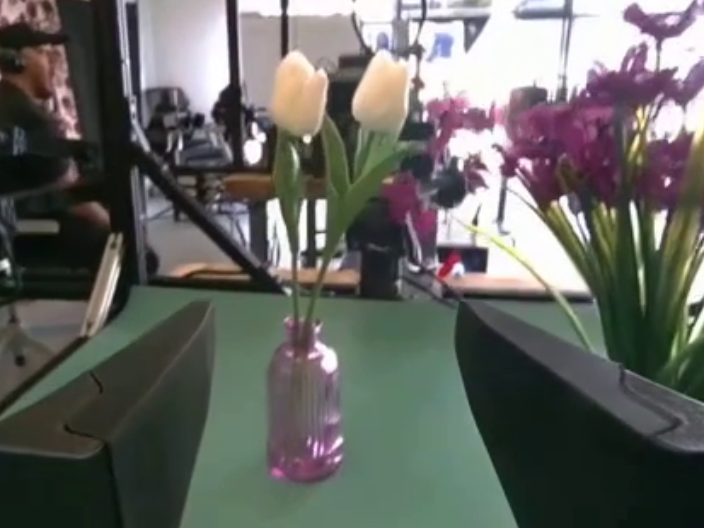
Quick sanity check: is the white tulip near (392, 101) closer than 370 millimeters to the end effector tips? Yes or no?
Yes
